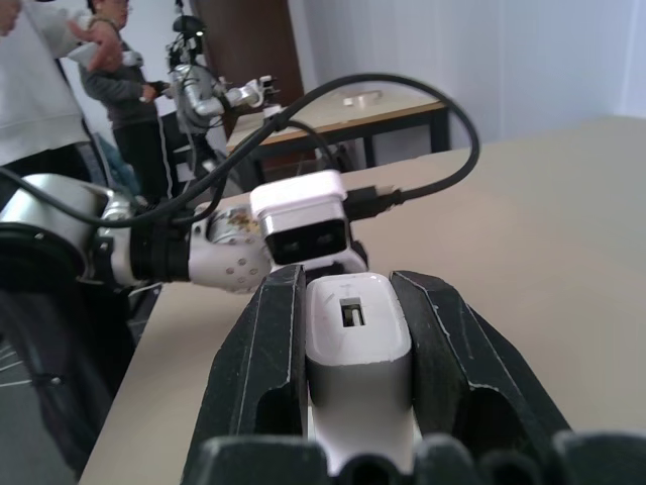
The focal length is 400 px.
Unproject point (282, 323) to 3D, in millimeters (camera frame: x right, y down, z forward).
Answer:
(-6, 14, 69)

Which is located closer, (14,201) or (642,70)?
(14,201)

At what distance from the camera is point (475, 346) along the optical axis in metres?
0.06

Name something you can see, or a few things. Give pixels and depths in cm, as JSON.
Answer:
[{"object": "white charger", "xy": [356, 328], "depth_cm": 8.2}]

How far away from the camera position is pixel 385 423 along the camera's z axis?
0.272 feet

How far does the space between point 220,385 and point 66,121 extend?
3.873ft

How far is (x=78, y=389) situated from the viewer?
97.3cm

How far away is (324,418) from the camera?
8.2cm

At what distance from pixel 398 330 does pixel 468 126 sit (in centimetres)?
24.3

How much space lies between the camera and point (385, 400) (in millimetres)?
79

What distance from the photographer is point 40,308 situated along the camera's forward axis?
2.857ft

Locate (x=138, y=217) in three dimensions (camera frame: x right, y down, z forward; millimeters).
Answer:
(-108, -15, 240)

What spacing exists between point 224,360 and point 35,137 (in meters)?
1.14

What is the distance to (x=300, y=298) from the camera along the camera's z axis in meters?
0.08

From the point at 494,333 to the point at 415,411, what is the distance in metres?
0.02

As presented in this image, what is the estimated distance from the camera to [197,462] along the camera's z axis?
0.05m

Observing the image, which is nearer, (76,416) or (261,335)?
(261,335)

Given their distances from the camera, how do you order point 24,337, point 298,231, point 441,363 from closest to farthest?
point 441,363 < point 298,231 < point 24,337
